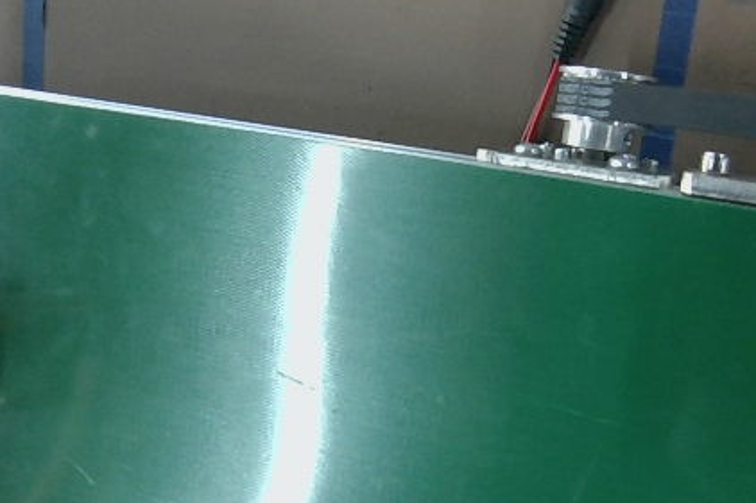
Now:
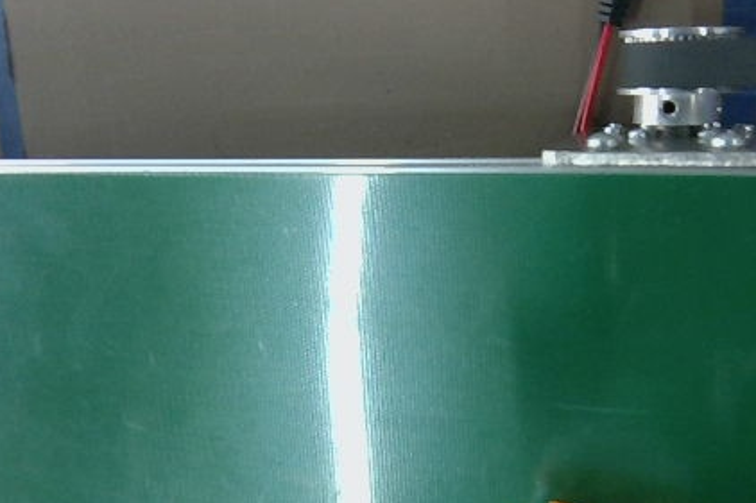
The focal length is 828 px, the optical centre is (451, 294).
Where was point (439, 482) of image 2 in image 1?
[355, 411]
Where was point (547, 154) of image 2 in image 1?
[480, 152]
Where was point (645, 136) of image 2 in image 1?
[568, 154]
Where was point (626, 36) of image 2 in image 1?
[564, 71]
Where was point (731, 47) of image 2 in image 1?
[643, 92]
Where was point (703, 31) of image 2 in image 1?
[624, 75]
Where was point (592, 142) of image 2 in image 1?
[518, 148]
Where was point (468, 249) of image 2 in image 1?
[407, 219]
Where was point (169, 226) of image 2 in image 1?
[164, 164]
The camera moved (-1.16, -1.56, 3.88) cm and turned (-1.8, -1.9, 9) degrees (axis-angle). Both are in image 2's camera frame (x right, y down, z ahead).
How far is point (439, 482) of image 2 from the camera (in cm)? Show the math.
Match in image 1: (355, 411)
Lens distortion: small
Without the rotation = (355, 411) rotated by (1.8, 1.9, -9) degrees = (400, 396)
Parallax in y = 396 − 482 = -86 px
Pixels from centre = 396 − 294 = 102 px
Depth = (focal length × move down − pixels from centre × move ahead) / parallax = (828 × (-1.56) − 102 × 3.88) / (-86) = (-1291.68 − 395.76) / (-86) = -1687.44 / (-86) = 19.6 cm
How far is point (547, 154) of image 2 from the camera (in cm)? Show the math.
Match in image 1: (480, 152)
Lens distortion: small
Without the rotation = (480, 152) rotated by (1.8, 1.9, -9) degrees = (483, 120)
Parallax in x = 483 − 547 = -64 px
Pixels from centre = 483 − 451 = 32 px
Depth = (focal length × move right − pixels from centre × move ahead) / parallax = (828 × (-1.16) − 32 × 3.88) / (-64) = (-960.48 − 124.16) / (-64) = -1084.64 / (-64) = 16.9 cm
